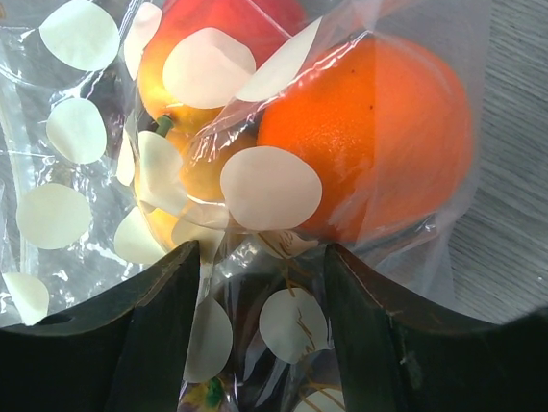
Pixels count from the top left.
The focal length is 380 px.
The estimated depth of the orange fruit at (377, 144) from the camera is 4in.
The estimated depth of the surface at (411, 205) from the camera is 5in.
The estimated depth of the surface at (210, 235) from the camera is 5in.
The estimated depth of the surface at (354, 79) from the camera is 4in.
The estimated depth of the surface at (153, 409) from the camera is 4in.
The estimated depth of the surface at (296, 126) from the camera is 4in.
